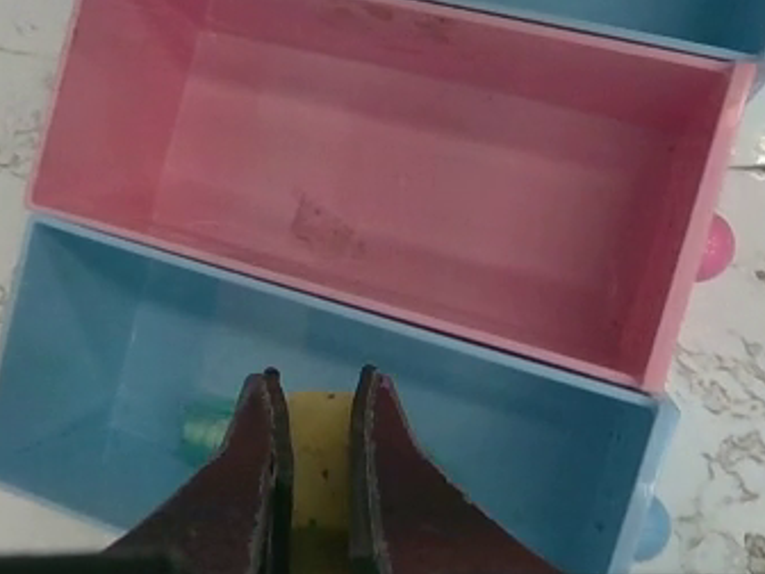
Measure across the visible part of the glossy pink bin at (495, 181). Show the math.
Actual size: about 16.7 cm
Edges: (67, 50), (707, 230)
Size in the image = sqrt((707 - 67)^2 + (230 - 50)^2) = 665 px
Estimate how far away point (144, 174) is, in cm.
29.0
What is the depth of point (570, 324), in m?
0.27
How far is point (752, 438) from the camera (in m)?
0.26
